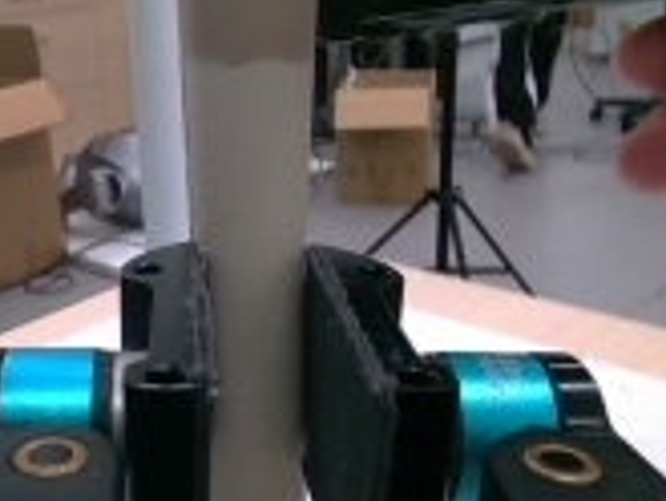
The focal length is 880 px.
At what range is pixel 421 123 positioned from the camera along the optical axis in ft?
8.58

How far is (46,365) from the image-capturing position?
0.08 meters

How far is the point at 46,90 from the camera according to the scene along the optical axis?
2132 millimetres

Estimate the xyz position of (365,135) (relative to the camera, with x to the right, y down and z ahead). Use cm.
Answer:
(8.1, -33.9, 267.2)

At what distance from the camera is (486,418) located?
0.08 metres

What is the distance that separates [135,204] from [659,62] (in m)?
2.34

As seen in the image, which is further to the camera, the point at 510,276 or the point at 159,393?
the point at 510,276

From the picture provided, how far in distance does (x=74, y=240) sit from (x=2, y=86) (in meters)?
0.47

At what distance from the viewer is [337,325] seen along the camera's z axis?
0.273ft

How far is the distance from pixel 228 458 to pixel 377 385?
25 mm

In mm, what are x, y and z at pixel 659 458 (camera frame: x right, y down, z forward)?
(143, 94, 422)

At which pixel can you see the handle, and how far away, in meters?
[244,264], 0.088 meters

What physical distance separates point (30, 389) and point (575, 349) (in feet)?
1.58

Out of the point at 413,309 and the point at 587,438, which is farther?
the point at 413,309

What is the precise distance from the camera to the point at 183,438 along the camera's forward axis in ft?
0.24

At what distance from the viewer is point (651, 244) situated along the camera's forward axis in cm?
255.7

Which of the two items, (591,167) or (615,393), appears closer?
(615,393)

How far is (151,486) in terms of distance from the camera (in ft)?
0.24
